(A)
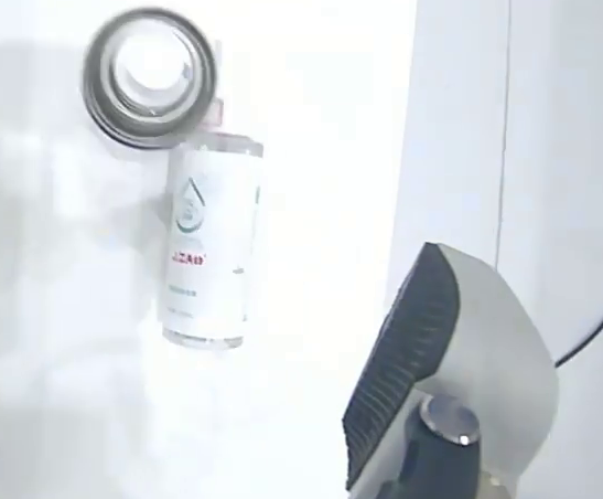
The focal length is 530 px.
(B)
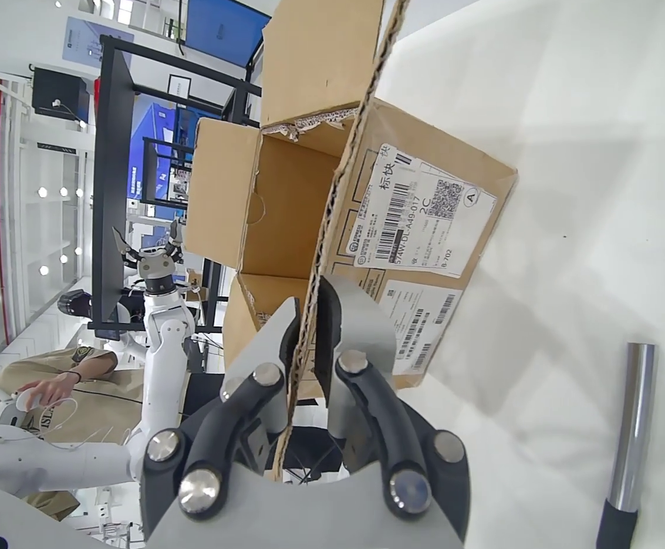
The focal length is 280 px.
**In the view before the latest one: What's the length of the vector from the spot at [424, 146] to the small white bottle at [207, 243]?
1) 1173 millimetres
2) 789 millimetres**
2

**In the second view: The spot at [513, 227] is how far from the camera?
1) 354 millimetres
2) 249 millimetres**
2

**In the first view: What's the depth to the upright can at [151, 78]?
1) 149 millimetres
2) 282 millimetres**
1

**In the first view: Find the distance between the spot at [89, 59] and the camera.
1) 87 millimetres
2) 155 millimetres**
2

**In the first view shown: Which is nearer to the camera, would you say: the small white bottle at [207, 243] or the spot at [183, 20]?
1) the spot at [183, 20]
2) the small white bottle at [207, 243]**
1

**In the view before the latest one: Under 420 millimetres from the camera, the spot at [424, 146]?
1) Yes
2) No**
2

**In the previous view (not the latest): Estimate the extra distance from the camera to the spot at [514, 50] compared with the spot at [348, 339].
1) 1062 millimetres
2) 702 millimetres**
2

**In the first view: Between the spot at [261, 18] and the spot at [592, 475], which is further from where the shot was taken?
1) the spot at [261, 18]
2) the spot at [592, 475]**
2

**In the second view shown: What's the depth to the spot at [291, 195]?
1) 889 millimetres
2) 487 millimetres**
2

